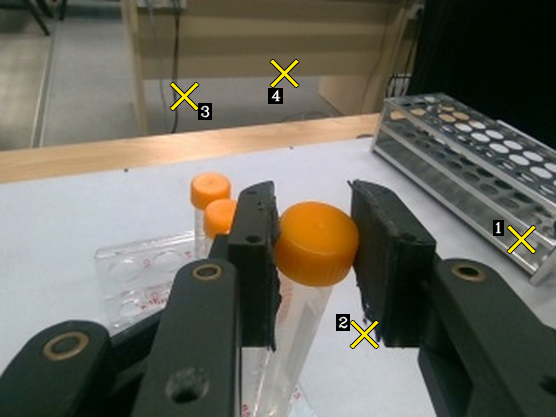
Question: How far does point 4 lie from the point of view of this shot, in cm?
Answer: 164.7

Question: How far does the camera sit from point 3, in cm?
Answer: 221.0

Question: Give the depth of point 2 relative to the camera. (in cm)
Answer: 27.8

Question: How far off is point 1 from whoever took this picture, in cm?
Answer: 34.8

